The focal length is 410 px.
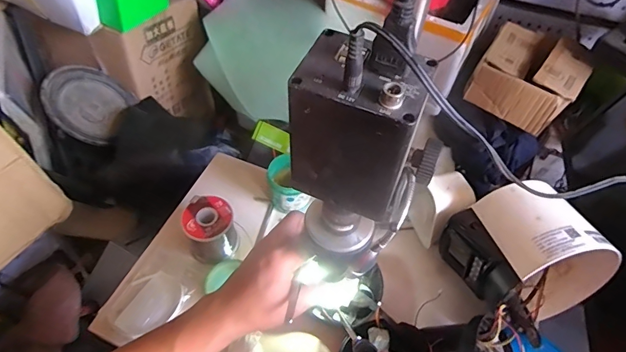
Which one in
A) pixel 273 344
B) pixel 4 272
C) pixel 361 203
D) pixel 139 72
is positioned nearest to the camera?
pixel 361 203

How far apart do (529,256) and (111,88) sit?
928 millimetres

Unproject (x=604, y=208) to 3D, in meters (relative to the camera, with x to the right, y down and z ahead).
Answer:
(0.779, 0.086, 1.089)

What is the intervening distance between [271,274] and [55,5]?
80.6 centimetres

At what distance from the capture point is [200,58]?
39.62 inches

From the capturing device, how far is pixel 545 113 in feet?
2.827

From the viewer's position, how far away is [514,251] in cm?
41.8

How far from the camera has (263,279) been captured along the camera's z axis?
15.28 inches

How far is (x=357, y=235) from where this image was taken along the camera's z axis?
320mm

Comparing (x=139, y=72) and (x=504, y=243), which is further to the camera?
(x=139, y=72)

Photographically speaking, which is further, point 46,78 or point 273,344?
point 46,78

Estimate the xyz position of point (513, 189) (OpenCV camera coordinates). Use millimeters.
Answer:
(227, 16, 460)

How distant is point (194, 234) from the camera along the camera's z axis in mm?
493

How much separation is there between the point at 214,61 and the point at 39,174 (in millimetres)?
478

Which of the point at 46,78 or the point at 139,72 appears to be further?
the point at 139,72

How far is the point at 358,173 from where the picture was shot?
0.764ft

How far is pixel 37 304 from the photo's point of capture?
735 mm

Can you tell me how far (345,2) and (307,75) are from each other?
2.381 ft

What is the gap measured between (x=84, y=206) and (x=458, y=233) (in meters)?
0.785

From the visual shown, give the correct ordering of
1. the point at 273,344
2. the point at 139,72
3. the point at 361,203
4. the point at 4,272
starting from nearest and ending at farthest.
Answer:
1. the point at 361,203
2. the point at 273,344
3. the point at 4,272
4. the point at 139,72

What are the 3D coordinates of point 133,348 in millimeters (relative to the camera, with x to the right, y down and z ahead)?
(-171, 164, 390)

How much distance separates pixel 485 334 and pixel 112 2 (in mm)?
899

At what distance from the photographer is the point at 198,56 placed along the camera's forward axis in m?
1.007
